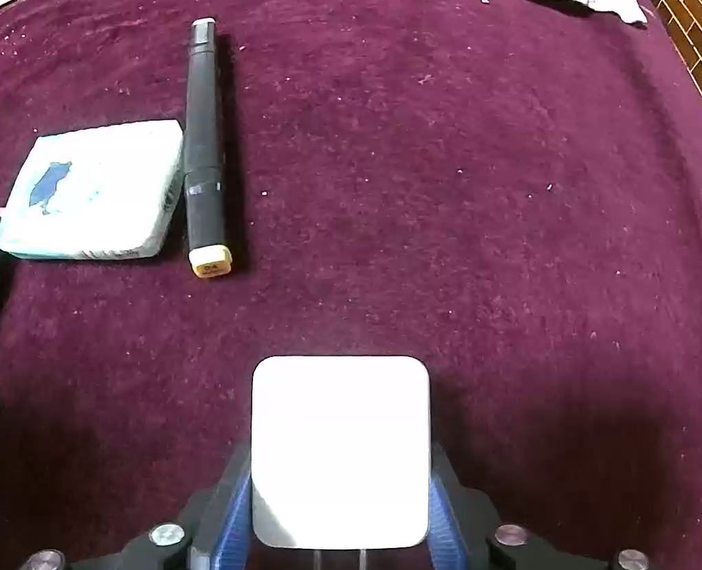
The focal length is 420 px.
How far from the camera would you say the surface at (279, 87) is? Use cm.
17.8
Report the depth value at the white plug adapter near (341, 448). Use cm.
9.4
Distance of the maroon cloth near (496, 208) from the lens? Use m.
0.155
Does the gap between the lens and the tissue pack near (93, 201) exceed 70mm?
yes
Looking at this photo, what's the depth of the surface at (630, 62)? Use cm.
20.2
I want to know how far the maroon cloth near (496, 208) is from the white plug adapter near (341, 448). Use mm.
108
